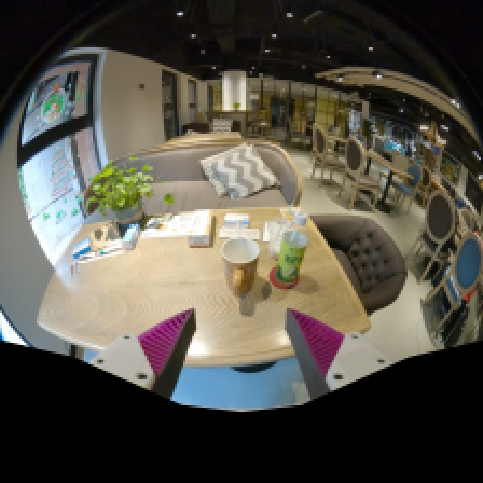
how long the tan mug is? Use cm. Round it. 14 cm
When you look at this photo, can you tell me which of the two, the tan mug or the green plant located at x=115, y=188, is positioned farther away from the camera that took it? The green plant
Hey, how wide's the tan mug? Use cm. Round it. 7 cm
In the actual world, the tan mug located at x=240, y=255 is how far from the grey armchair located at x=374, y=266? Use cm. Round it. 72 cm
